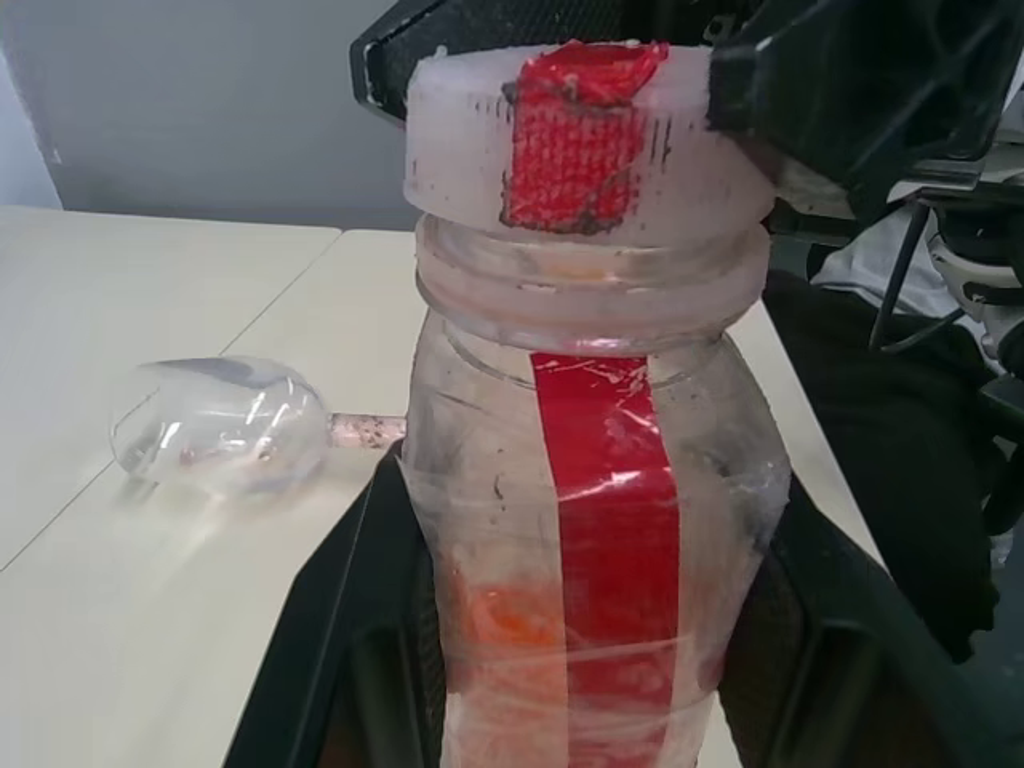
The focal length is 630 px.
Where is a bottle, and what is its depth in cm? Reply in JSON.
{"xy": [596, 464], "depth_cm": 5.8}
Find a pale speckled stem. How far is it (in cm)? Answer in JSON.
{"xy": [354, 431], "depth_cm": 28.6}
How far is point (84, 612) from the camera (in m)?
0.250
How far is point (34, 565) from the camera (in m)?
0.267
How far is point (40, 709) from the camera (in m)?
0.217
